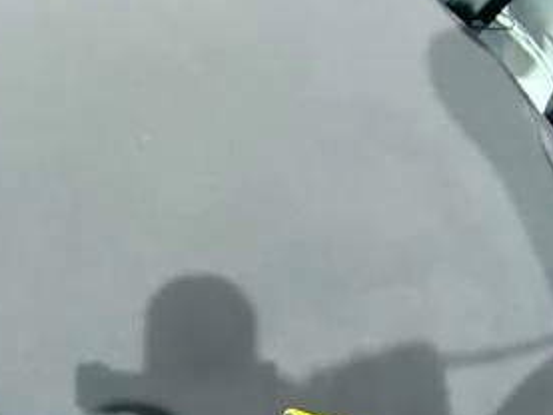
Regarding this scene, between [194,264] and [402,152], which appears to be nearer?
[194,264]

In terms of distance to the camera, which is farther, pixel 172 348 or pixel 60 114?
pixel 60 114

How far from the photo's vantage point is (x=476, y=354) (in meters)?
0.311

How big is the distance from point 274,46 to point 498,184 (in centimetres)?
24.1

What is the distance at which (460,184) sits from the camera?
356 millimetres

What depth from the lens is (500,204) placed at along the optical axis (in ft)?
1.196

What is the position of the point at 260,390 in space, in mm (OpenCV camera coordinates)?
(-6, 118, 259)

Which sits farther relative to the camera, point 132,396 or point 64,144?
point 64,144

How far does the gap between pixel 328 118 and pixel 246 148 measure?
77 millimetres

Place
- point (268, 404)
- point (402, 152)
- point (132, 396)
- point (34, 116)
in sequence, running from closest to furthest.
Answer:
1. point (132, 396)
2. point (268, 404)
3. point (34, 116)
4. point (402, 152)

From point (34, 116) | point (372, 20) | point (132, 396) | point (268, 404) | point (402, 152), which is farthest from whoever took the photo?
point (372, 20)

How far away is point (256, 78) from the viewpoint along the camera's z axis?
0.336 meters

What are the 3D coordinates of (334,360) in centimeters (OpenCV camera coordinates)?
(4.4, 10.2, 27.8)

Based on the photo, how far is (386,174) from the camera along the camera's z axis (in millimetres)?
336

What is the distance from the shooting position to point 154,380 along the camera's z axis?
0.243 m

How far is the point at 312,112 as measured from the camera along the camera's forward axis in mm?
338

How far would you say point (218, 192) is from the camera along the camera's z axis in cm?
29.5

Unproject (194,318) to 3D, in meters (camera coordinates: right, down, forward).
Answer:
(-0.052, 0.071, 0.262)

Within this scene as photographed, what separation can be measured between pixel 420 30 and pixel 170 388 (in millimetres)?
417

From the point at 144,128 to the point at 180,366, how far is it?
17.1 centimetres

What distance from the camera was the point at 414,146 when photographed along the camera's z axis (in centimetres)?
35.4

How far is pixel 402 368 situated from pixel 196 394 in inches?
6.00

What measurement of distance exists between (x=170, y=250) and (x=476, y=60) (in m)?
0.395
